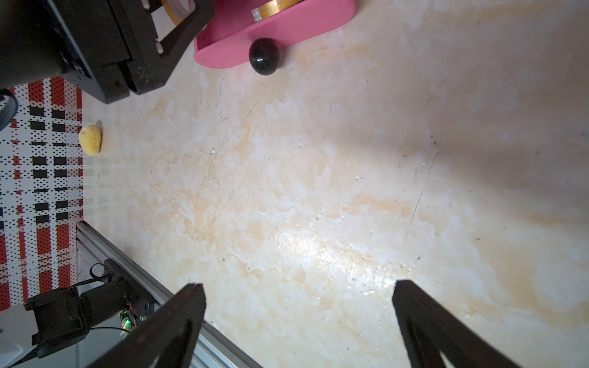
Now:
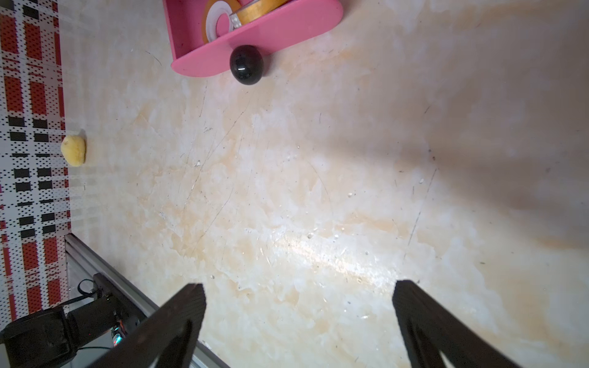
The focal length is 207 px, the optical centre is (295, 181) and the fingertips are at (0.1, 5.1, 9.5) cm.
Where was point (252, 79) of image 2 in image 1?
[268, 70]
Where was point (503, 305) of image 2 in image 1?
[496, 277]
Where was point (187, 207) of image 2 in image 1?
[200, 193]
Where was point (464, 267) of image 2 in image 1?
[461, 243]
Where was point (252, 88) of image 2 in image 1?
[267, 79]
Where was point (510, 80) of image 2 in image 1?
[505, 73]
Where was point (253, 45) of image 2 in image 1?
[271, 38]
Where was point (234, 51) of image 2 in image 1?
[253, 44]
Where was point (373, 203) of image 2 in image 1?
[378, 185]
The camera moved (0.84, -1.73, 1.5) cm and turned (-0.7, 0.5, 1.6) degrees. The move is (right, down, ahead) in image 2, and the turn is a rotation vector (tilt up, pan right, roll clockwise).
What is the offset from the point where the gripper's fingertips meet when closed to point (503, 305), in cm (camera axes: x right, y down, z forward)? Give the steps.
In image 1: (496, 277)
Lens distortion: small
With the camera's turn undone = (496, 277) rotated by (0.7, -0.5, -1.6) degrees = (494, 268)
Disparity in y = 268 − 305 = -37 px
Pixels from centre = 268 − 181 = 87 px
Depth = (focal length × move down − pixels from centre × move ahead) / disparity = (207 × (-1.73) − 87 × 1.5) / (-37) = (-358.11 − 130.5) / (-37) = -488.61 / (-37) = 13.2 cm
Right of the camera ≈ 13.4 cm
Down from the camera ≈ 7.4 cm
From the fingertips = (right, down, depth) − fingertips = (13.4, 7.4, 13.2) − (0.1, 5.1, 9.5) = (13.3, 2.3, 3.7) cm
If I closed now, would that point be between the fingertips? no
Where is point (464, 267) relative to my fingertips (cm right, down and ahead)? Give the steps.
In image 1: (461, 243)
Lens distortion: small
With the camera's turn undone = (461, 243) rotated by (0.7, -0.5, -1.6) degrees = (459, 235)
Disparity in y = 235 − 267 = -32 px
Pixels from centre = 235 − 181 = 54 px
Depth = (focal length × move down − pixels from centre × move ahead) / disparity = (207 × (-1.73) − 54 × 1.5) / (-32) = (-358.11 − 81) / (-32) = -439.11 / (-32) = 13.7 cm
Right of the camera ≈ 11.3 cm
Down from the camera ≈ 5.3 cm
From the fingertips = (right, down, depth) − fingertips = (11.3, 5.3, 13.7) − (0.1, 5.1, 9.5) = (11.2, 0.2, 4.2) cm
If I closed now, would that point be between the fingertips? no
